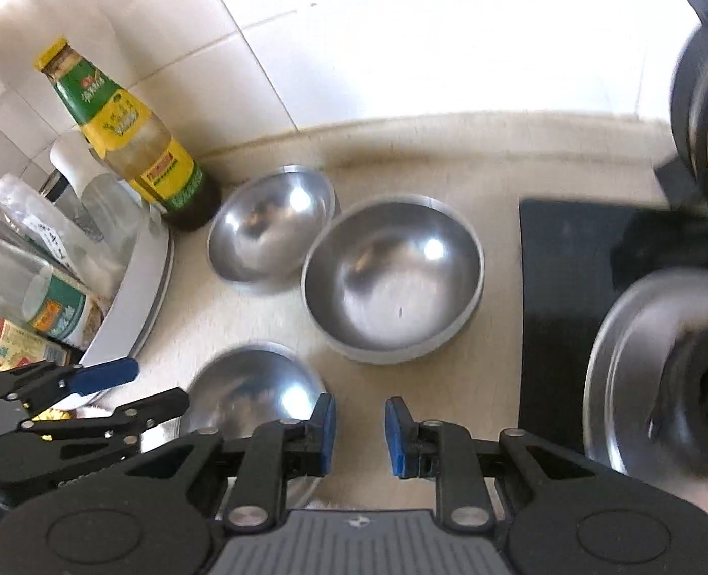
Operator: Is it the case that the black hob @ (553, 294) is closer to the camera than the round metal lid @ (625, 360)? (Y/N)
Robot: N
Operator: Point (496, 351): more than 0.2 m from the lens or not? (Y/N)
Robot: Y
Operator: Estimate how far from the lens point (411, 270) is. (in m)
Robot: 0.262
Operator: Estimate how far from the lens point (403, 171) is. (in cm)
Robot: 34.4
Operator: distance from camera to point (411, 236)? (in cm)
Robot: 25.2
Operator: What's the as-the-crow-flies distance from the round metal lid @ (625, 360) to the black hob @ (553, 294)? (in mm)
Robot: 70
